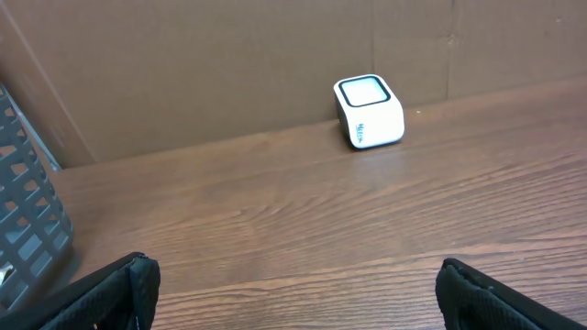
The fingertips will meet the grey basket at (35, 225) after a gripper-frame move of 0.265m to the left, 0.115m down and 0.172m forward.
